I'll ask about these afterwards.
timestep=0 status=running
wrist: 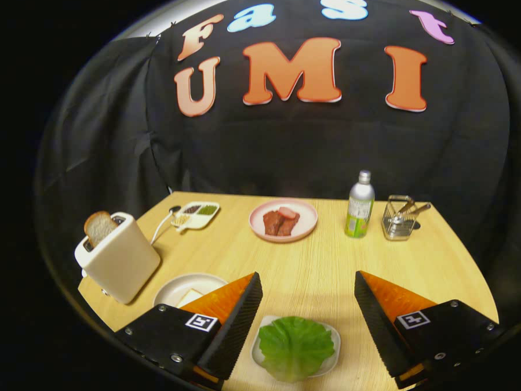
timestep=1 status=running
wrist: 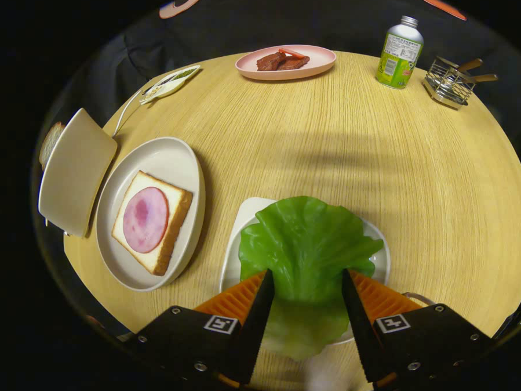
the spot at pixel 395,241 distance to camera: 14.5 centimeters.
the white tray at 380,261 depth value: 13.4 centimeters.
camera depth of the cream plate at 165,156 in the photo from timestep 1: 24.3 centimeters.
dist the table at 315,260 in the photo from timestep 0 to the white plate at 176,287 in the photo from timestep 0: 33.7 centimeters.
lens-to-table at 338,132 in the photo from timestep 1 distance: 21.1 centimeters.
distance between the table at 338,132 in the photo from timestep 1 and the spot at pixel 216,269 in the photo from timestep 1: 22.9 centimeters.
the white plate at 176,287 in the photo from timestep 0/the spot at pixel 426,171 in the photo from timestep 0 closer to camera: The white plate at 176,287 in the photo from timestep 0.
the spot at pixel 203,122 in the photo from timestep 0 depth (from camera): 75.6 centimeters.
